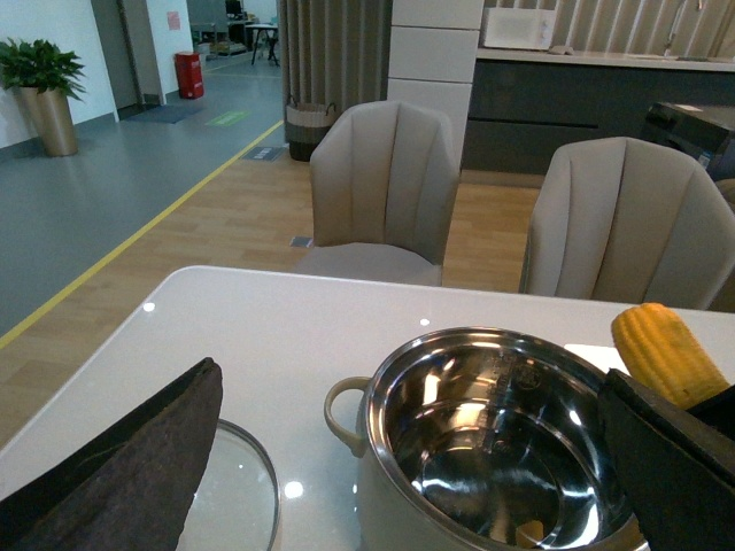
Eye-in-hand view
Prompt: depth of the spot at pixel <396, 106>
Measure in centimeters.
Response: That's 143.5 centimetres.

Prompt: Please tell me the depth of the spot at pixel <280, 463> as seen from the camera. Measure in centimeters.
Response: The depth is 49.5 centimetres.

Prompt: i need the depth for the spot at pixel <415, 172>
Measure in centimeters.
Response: About 146.6 centimetres from the camera.

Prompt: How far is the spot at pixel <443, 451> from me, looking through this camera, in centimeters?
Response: 45.5 centimetres, roughly.

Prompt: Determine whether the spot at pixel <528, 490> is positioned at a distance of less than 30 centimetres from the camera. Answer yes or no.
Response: No.

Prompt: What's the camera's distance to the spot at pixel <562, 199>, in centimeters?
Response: Maybe 109.7 centimetres.

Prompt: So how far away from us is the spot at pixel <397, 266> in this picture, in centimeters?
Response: It's about 148.5 centimetres away.

